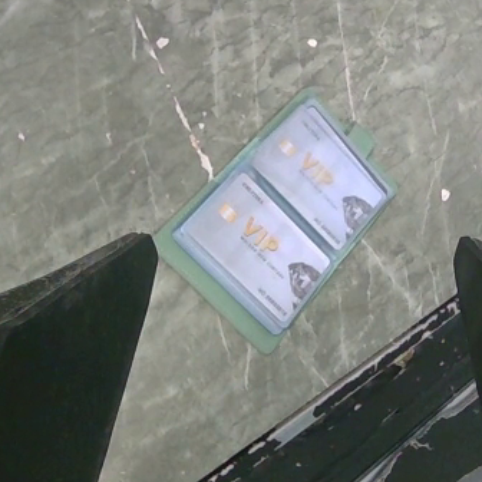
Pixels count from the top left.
### How should I move, left or right, to get my gripper in line with the pale grey credit card seen at column 303, row 158?
left

### 100 mm forward along the gripper axis — would that still leave it short of the pale grey credit card seen at column 303, row 158? Answer yes or no.
yes

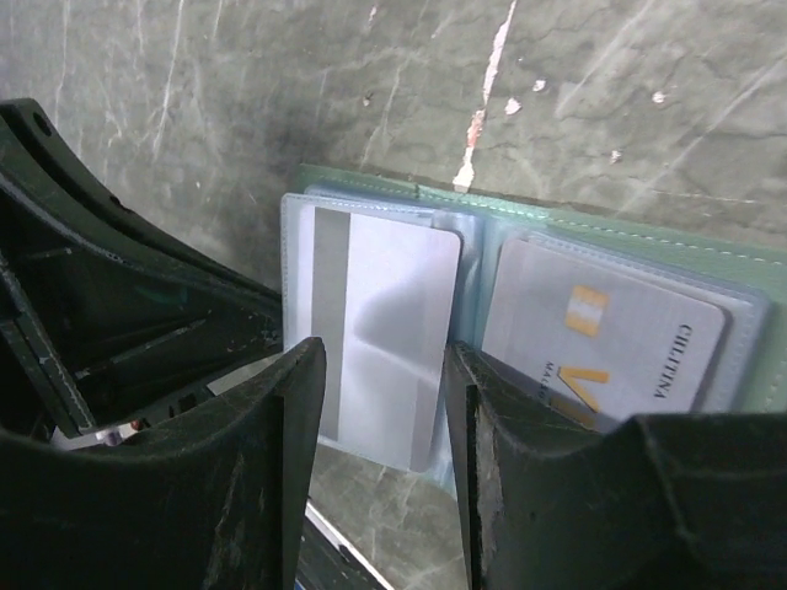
### How should I move, left or right, to get my gripper in line with the pale VIP card seen at column 616, row 347?
right

